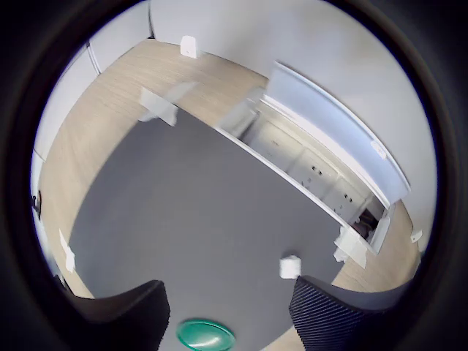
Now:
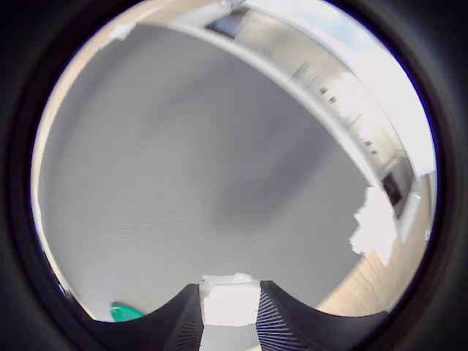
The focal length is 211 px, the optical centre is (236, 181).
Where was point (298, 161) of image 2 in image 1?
[303, 223]
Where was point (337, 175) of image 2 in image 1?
[322, 226]
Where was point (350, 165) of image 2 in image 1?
[329, 219]
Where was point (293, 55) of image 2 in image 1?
[295, 141]
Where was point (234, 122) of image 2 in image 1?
[273, 208]
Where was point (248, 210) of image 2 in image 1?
[282, 248]
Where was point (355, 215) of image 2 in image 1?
[334, 243]
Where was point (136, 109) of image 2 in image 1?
[215, 200]
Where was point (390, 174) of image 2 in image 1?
[366, 210]
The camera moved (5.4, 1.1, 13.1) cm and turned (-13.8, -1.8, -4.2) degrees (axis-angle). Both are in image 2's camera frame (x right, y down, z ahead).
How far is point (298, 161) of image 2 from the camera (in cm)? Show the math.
In image 1: (303, 223)
Lens distortion: too large to triangulate
Estimated depth ≈ 12.2 cm
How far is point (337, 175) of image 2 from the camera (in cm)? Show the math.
In image 1: (322, 226)
Lens distortion: too large to triangulate
Estimated depth ≈ 12.2 cm
